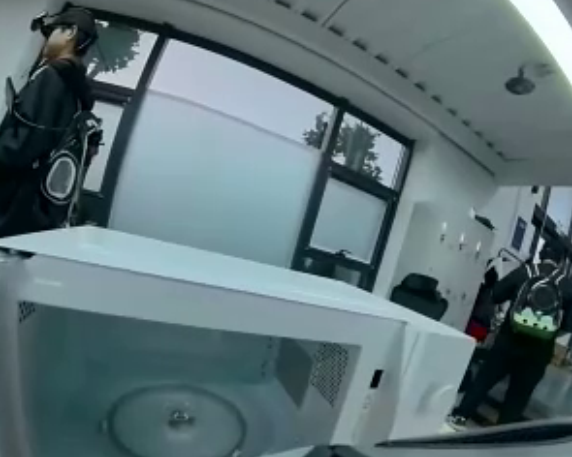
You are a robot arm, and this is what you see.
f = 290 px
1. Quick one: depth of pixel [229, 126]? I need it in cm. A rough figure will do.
244
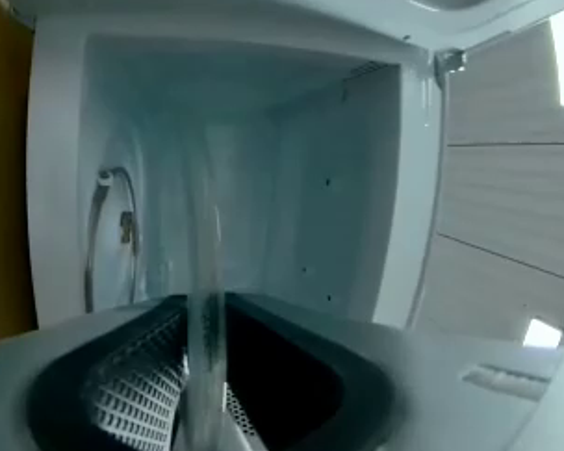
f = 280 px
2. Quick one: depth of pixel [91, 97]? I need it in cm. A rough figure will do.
11
